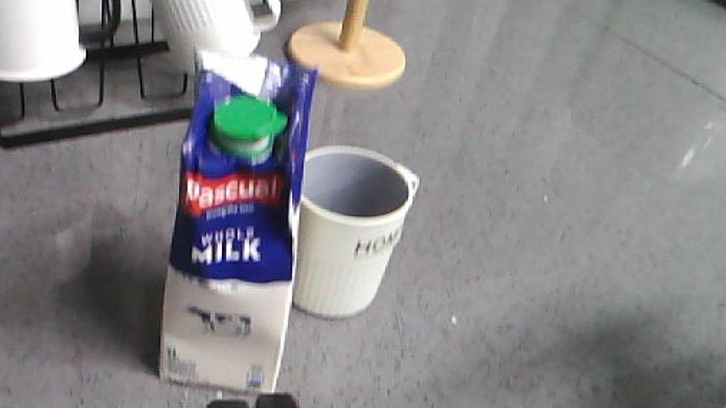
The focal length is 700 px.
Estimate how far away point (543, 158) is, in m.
0.66
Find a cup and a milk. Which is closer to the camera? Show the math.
Cup: at (350, 229), depth ~ 43.7 cm
Milk: at (232, 224), depth ~ 34.5 cm
Comparison: 34.5 < 43.7
Answer: milk
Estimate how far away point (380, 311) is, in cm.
50.8
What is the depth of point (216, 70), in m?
0.35
